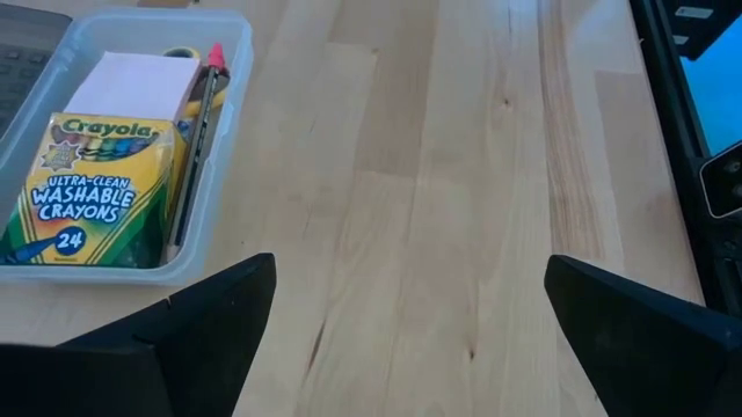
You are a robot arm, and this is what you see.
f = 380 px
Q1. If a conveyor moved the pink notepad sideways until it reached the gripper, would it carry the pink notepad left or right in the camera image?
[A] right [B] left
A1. A

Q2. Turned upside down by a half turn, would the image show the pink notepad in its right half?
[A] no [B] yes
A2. B

